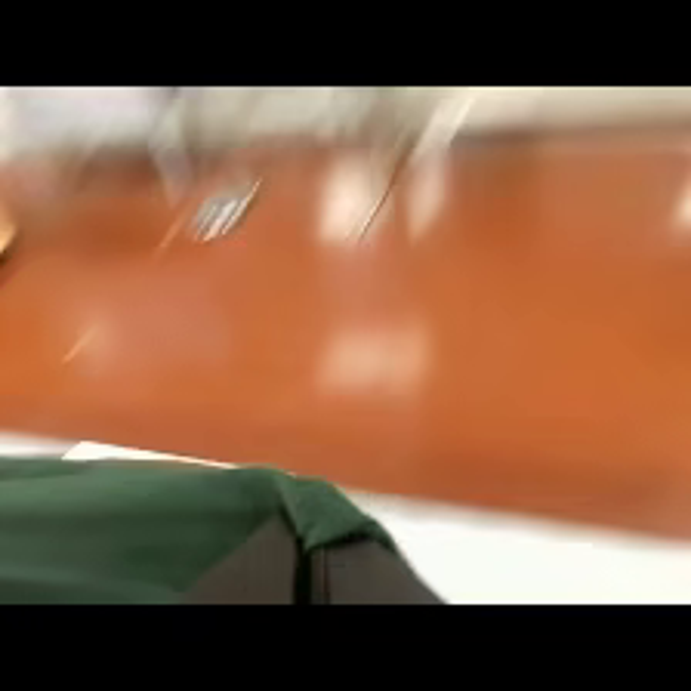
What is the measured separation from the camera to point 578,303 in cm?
93.3

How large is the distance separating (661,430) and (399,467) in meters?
0.285

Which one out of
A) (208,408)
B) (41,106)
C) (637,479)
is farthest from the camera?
(41,106)

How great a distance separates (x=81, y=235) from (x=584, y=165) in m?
0.937

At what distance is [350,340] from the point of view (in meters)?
1.005

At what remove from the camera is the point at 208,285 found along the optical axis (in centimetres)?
118.9

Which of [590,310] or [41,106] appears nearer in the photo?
[590,310]

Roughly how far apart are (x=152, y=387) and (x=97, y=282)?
342 mm

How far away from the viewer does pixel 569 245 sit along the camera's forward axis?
1.020 meters

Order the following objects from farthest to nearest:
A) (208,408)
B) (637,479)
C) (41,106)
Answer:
(41,106) → (208,408) → (637,479)

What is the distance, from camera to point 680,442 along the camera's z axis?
0.747m

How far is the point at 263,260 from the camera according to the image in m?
1.200

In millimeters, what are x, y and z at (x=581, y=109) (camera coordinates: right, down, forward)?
(478, -467, 1206)

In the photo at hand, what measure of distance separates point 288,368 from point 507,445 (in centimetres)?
32.8

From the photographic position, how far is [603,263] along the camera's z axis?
971 millimetres

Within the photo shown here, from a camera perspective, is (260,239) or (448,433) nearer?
(448,433)

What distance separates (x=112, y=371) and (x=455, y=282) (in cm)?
53.3

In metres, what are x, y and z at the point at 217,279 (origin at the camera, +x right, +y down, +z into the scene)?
(-0.139, -0.177, 1.193)

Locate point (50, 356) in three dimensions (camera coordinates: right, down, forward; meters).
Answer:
(-0.406, -0.045, 1.153)

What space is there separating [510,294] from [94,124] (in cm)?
105.8

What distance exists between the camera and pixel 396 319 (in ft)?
3.313

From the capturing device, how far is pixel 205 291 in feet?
3.861
